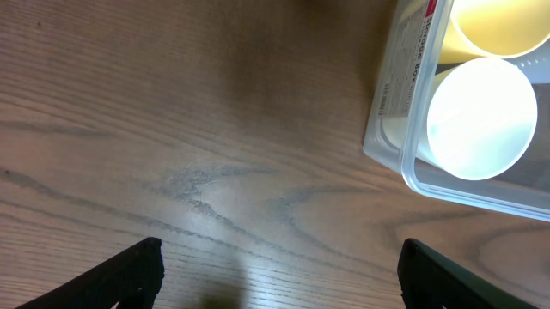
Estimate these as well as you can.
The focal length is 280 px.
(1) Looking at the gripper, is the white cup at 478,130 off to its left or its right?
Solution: right
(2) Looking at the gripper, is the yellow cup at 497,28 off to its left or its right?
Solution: right
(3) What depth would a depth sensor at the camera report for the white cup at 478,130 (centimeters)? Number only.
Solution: 18.5
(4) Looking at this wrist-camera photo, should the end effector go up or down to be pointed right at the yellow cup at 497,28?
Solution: up
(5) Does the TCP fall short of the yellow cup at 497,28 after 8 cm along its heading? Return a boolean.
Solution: True
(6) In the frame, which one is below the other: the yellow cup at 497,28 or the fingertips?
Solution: The fingertips
